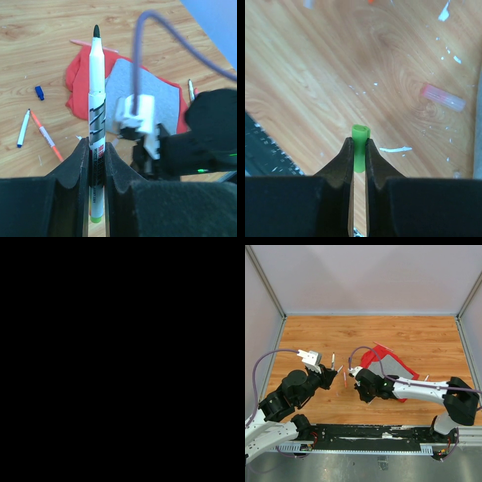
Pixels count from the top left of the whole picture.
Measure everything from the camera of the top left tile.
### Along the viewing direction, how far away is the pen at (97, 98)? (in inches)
4 in

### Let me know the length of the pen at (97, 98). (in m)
0.12 m

